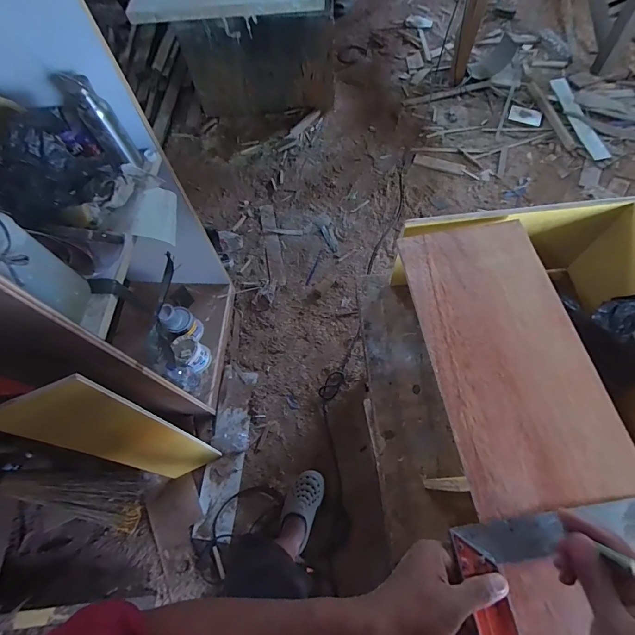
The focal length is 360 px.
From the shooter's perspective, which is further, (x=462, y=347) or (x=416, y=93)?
(x=416, y=93)

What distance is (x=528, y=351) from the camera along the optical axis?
48.0 centimetres

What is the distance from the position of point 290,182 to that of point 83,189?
4.620 ft

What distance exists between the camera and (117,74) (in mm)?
825

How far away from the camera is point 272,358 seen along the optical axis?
5.283 ft

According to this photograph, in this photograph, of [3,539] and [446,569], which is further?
[3,539]

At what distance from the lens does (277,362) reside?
1603 millimetres

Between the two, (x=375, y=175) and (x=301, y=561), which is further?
(x=375, y=175)

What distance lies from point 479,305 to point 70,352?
146.4cm

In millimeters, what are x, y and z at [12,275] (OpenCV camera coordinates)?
(-502, -69, 589)

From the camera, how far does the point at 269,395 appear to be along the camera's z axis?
153.5 cm

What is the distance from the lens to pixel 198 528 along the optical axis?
53.70 inches

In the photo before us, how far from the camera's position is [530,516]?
39.8 centimetres

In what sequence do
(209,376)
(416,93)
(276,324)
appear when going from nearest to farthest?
(209,376), (276,324), (416,93)

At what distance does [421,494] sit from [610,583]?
0.318m

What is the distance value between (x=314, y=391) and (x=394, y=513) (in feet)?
3.093

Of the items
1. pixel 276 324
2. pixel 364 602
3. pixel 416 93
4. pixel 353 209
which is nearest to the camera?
pixel 364 602

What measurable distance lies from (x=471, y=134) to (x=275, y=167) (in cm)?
120.8

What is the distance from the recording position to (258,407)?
1521mm

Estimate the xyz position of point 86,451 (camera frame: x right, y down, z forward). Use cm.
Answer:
(-66.0, 38.1, 102.3)

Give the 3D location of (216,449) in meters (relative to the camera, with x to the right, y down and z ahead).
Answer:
(-0.406, 0.533, 1.444)

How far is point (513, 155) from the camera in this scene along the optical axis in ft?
6.832

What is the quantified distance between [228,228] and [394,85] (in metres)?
1.578
